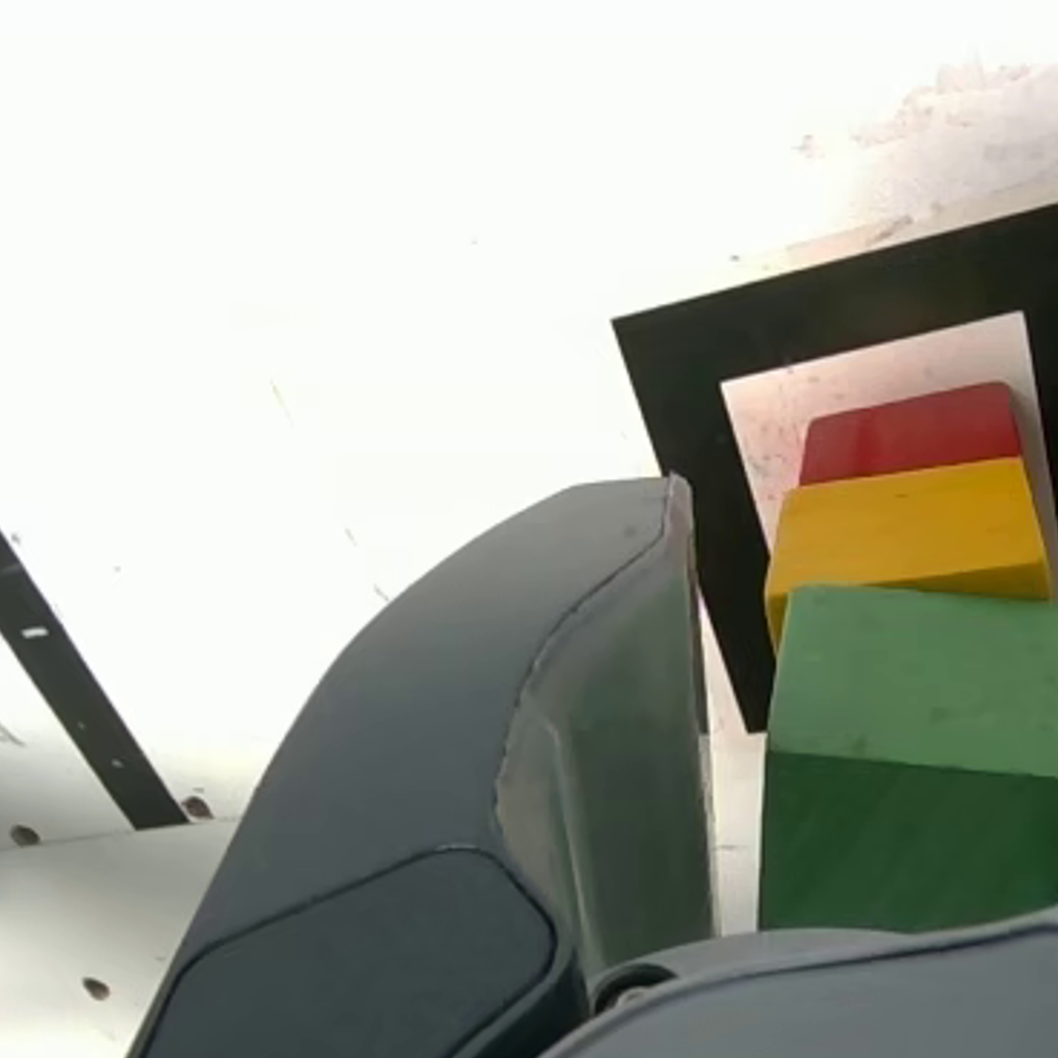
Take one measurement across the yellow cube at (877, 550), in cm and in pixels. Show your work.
True size ≈ 4.0 cm
Edges: (771, 567), (1038, 525)
Size in pixels = √((1038 − 771)² + (567 − 525)²) = 270 px
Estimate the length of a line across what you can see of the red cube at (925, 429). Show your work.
True size ≈ 3.9 cm
Edges: (807, 446), (1012, 418)
Size in pixels = √((1012 − 807)² + (446 − 418)²) = 207 px
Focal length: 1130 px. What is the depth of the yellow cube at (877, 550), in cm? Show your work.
Distance = focal length × true size / size in pixels = 1130 × 4.0 / 270 = 16.7 cm
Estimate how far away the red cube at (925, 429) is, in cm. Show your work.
Distance = focal length × true size / size in pixels = 1130 × 3.9 / 207 = 21.3 cm
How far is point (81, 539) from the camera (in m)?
0.28
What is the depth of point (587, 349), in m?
0.23
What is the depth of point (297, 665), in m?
0.29
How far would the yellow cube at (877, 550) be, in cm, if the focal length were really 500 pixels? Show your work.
Distance = focal length × true size / size in pixels = 500 × 4.0 / 270 = 7.4 cm
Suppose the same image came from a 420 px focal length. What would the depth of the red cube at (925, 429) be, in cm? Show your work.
Distance = focal length × true size / size in pixels = 420 × 3.9 / 207 = 7.9 cm
